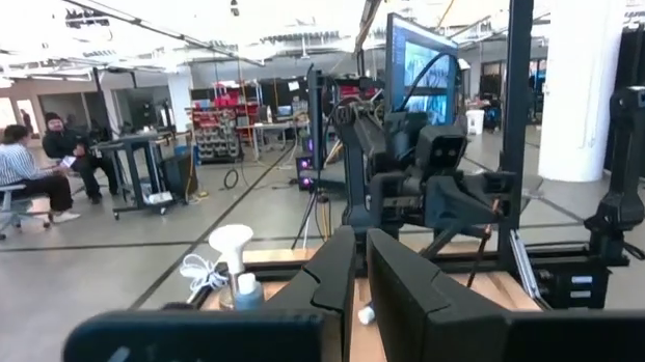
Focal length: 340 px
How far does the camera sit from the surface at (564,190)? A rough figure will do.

2.9 m

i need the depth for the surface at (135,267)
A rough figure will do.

2.3 m

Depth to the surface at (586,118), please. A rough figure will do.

3.0 m

